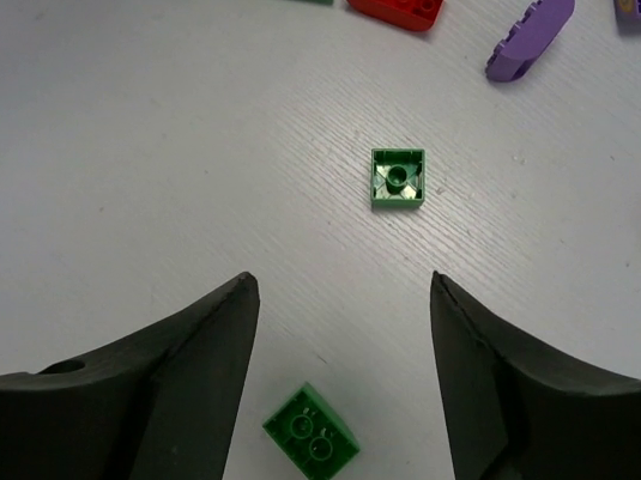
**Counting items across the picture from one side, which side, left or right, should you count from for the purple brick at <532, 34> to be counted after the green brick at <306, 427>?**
left

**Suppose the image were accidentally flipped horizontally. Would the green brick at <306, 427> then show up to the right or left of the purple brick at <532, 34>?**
right

